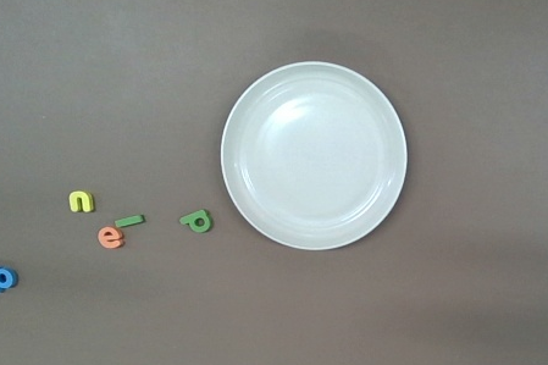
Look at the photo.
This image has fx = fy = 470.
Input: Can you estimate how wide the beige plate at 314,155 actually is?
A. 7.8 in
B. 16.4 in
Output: A
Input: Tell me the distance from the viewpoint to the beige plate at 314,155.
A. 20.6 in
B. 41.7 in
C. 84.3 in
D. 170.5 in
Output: A
